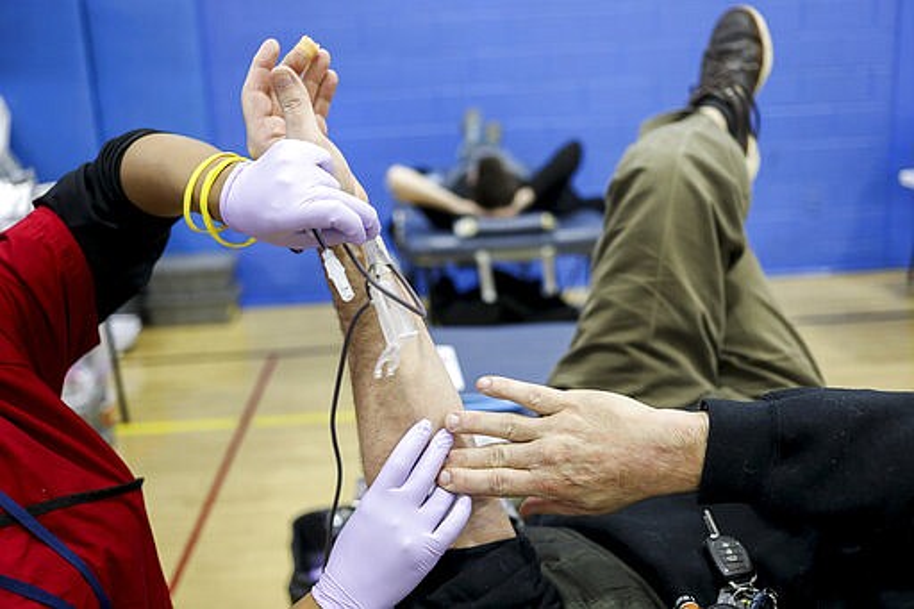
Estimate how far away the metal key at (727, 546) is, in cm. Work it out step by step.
Edge pixels: (703, 510), (738, 582)
Real size: about 8.7 cm
Size in the image = sqrt((738 - 703)^2 + (582 - 510)^2) = 80 px
Focal length: about 920 px
Distance = focal length * real size / size in the image = 920 * 8.7 / 80 = 100.0 cm
